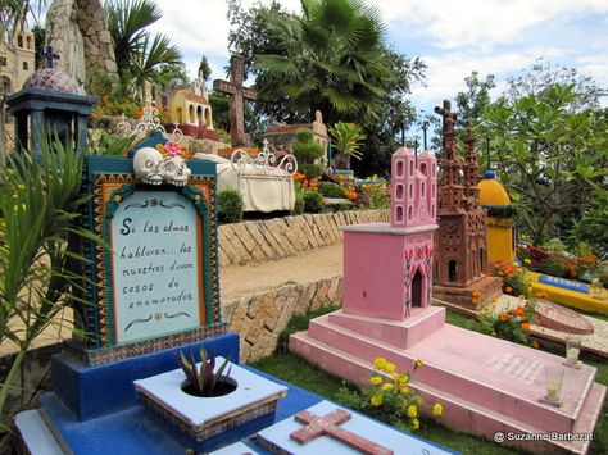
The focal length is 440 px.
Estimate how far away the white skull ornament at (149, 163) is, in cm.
270.7
